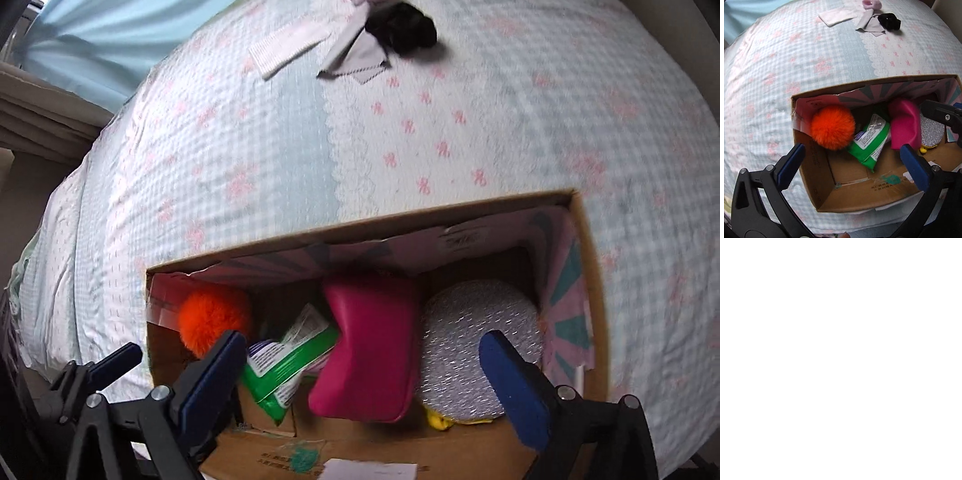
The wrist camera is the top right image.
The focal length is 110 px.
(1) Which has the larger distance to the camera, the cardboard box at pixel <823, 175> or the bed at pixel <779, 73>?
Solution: the bed
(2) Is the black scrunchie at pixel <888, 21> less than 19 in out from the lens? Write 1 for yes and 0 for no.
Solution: 1
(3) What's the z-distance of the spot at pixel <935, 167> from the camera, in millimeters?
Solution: 60 mm
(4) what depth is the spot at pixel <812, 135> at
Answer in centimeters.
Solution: 16.6 cm
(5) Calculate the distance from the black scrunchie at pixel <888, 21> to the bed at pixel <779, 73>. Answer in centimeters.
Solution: 35.0 cm
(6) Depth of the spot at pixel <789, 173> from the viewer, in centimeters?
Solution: 8.2 cm
